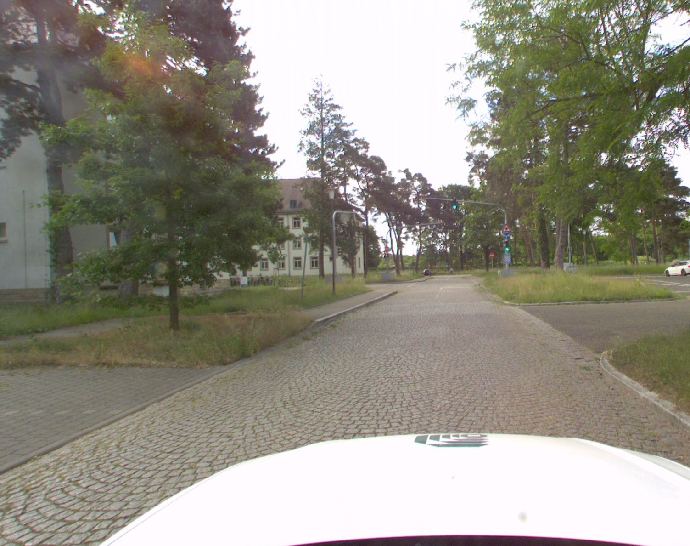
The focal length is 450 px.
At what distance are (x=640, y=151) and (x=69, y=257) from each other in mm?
21760

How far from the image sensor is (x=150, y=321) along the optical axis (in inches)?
544

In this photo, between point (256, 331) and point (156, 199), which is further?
point (156, 199)

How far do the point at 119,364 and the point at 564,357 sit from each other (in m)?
7.87

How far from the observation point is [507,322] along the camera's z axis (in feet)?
37.1

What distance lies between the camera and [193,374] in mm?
8077

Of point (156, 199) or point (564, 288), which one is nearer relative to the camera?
point (156, 199)

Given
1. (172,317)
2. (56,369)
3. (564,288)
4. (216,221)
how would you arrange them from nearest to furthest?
(56,369)
(216,221)
(172,317)
(564,288)

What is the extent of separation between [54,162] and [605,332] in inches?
846

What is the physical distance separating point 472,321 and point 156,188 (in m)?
8.34

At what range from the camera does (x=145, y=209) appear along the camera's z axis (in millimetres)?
11085

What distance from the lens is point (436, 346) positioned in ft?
27.0

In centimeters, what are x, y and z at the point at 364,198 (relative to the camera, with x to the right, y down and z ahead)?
(329, -1031, 6307)

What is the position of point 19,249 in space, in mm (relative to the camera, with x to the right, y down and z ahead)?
(-14614, -1104, 24811)

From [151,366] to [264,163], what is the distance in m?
5.58

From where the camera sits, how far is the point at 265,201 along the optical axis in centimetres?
1306

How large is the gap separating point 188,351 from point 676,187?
60.1 m

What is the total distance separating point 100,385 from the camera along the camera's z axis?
765 cm

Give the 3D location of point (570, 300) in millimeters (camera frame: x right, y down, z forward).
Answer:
(8788, 1073, 15910)

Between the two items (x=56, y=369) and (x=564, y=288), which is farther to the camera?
(x=564, y=288)

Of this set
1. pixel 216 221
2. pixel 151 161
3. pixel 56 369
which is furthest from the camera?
pixel 216 221

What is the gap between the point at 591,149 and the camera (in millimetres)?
6080

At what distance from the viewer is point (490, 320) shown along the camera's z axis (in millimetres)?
11919
